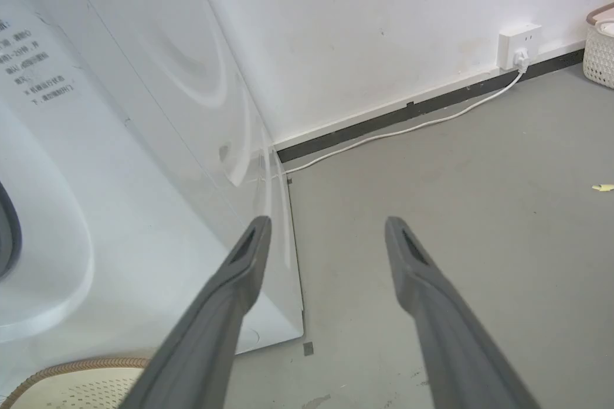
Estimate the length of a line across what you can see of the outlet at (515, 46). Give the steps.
Physical size: about 10.3 cm
Edges: (498, 46), (538, 46)
Size in pixels = 538 - 498 = 40 px
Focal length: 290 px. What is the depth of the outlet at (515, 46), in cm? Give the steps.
Depth = focal length * physical size / size in pixels = 290 * 10.3 / 40 = 74.7 cm
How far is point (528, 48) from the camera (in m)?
0.71
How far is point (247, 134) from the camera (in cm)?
52.4
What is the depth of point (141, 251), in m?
0.27
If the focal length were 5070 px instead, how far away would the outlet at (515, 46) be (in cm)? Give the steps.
Depth = focal length * physical size / size in pixels = 5070 * 10.3 / 40 = 1305.5 cm
